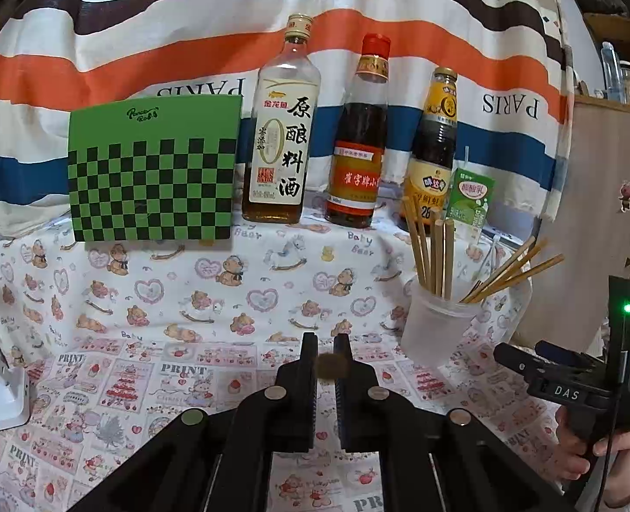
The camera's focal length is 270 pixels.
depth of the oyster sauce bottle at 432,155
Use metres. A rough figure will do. 0.31 m
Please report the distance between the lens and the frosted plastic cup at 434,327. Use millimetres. 288 mm
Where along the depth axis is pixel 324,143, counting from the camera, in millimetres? 311 mm
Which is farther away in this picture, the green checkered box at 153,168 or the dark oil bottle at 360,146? the dark oil bottle
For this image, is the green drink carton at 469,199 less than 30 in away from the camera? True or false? true
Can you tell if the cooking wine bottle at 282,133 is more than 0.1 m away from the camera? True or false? true
